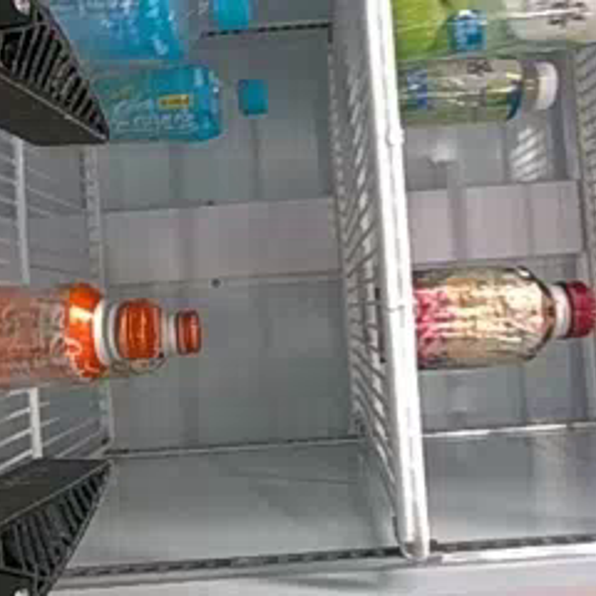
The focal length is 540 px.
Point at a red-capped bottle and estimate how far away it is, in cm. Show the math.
Pixel: (490, 319)
Opposite edges: (503, 266), (509, 360)
Size in pixels = sqrt((509 - 503)^2 + (360 - 266)^2) = 94 px
Real size ≈ 5.9 cm
Distance from the camera = focal length * real size / size in pixels = 540 * 5.9 / 94 = 33.9 cm
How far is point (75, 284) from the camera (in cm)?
34.4
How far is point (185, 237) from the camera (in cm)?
62.0
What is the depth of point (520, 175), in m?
0.639
